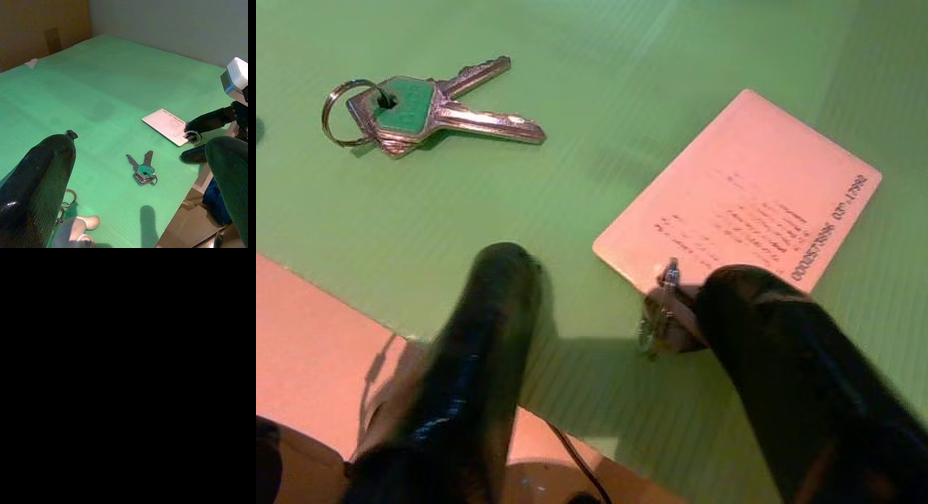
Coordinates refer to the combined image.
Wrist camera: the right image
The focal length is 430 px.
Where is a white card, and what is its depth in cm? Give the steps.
Location: (739, 205)
Opposite edges: (664, 170), (823, 271)
Size in pixels = sqrt((823 - 664)**2 + (271 - 170)**2) = 188 px
Actual size ~ 5.3 cm
Depth = focal length * actual size / size in pixels = 430 * 5.3 / 188 = 12.1 cm
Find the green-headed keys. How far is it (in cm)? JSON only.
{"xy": [414, 102], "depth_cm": 13.0}
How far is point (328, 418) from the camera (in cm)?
61.0
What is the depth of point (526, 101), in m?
0.142
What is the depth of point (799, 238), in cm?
12.2
